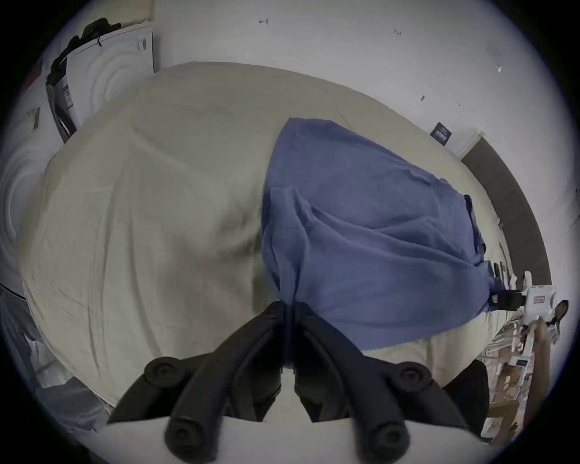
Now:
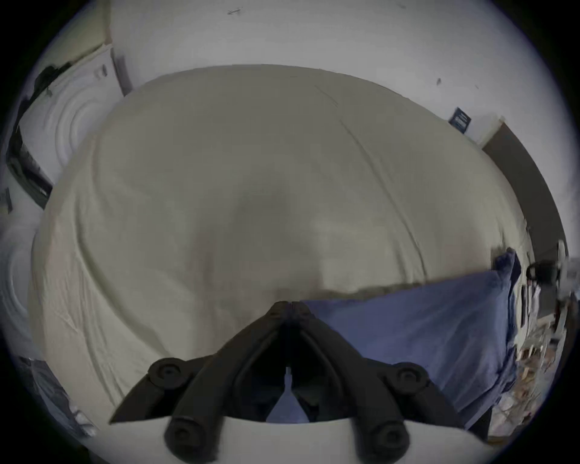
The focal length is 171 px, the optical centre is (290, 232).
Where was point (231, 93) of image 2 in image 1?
[263, 83]
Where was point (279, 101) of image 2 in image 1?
[296, 93]
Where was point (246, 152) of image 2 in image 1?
[279, 109]
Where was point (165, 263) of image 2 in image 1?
[229, 138]
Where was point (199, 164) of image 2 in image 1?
[250, 109]
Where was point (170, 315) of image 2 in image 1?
[229, 158]
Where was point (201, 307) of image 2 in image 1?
[252, 155]
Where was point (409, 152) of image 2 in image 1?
[380, 133]
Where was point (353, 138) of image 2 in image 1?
[341, 118]
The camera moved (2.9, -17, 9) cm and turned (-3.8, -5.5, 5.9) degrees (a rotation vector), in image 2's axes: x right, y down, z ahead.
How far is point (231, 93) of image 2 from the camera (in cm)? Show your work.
Same point in image 1: (263, 83)
Lens distortion: too large to triangulate
Depth by eye: about 26.5 cm
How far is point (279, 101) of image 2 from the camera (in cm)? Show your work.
Same point in image 1: (296, 93)
Lens distortion: too large to triangulate
Depth by eye: about 25.6 cm
